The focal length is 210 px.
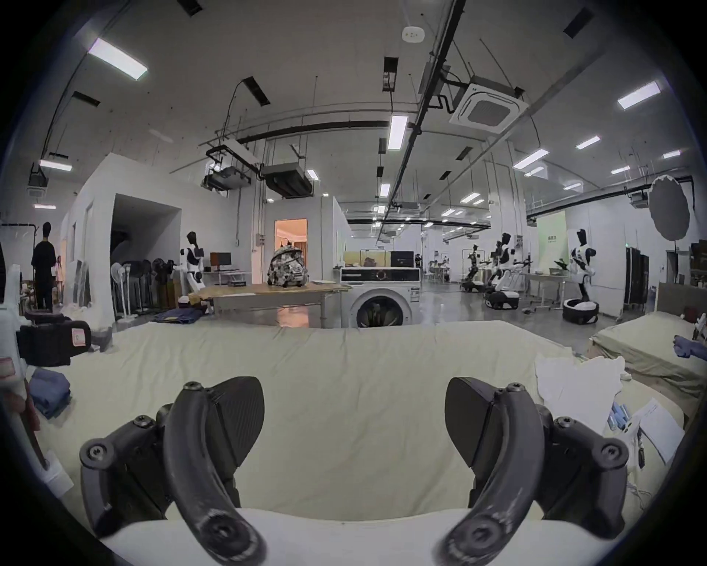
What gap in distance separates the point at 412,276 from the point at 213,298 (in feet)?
4.258

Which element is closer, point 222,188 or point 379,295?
point 379,295

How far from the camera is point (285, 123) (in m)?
4.584

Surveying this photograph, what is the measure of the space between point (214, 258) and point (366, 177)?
6.227 metres

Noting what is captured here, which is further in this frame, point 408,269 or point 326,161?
point 326,161

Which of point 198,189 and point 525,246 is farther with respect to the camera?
point 525,246

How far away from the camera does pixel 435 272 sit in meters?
7.303

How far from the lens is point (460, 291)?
21.069ft

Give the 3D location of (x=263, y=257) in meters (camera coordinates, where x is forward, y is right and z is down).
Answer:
(6.476, -2.968, -0.837)

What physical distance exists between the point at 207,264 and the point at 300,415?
5.889 meters

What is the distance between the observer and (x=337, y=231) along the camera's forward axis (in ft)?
23.590

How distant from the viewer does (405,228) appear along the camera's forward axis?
7.840m

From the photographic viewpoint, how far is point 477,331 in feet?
2.706

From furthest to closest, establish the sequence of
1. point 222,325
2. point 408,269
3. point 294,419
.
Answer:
point 408,269
point 222,325
point 294,419

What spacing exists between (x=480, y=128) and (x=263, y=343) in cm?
424.6

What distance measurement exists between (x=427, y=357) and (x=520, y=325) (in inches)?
120.57

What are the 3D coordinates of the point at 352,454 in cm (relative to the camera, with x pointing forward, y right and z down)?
(27.4, -0.1, 28.6)

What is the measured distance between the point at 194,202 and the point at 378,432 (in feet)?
20.249

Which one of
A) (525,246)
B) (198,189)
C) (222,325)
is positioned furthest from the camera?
(525,246)

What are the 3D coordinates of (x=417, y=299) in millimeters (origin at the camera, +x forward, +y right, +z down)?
(1492, 468, 117)

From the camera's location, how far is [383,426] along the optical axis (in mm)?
340

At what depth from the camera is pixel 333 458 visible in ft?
0.868

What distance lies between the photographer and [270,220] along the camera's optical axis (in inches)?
254.43
